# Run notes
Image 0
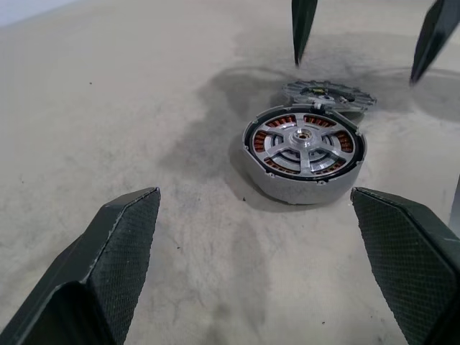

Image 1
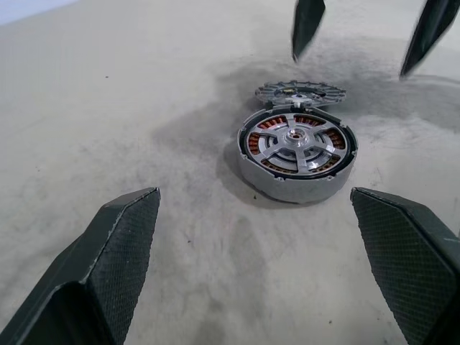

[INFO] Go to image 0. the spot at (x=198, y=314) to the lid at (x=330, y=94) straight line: 22.0 cm
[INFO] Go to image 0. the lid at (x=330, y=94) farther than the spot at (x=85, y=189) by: 3.6 cm
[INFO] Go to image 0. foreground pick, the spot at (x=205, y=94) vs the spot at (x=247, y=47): The spot at (x=205, y=94)
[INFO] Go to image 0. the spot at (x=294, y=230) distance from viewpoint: 19.0 cm
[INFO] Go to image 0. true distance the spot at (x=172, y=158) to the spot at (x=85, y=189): 7.5 cm
